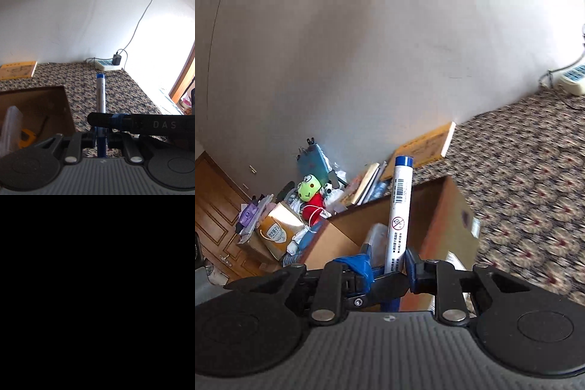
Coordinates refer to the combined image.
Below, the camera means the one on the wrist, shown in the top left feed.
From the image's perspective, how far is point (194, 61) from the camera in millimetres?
951

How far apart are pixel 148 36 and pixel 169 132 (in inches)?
34.19

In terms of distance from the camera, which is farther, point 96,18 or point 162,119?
point 96,18

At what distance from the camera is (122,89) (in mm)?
533

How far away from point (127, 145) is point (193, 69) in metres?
1.632

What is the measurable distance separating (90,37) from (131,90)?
0.398 meters

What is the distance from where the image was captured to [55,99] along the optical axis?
0.296 meters

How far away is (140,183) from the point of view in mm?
38

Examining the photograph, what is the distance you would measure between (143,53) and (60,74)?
0.650 metres

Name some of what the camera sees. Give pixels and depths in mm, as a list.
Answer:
- patterned cloth (123, 93): 513 mm

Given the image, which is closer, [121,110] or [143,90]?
[121,110]

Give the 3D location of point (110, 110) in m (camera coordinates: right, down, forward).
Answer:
(0.047, 0.048, 0.407)

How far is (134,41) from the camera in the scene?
2.311 ft

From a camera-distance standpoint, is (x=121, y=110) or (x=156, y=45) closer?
(x=121, y=110)

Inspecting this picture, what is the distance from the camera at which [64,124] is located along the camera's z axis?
31.5 cm

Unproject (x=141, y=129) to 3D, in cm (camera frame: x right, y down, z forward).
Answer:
(3.1, 2.3, 7.4)

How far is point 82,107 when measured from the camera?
392 millimetres

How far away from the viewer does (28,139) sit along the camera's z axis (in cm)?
22.9
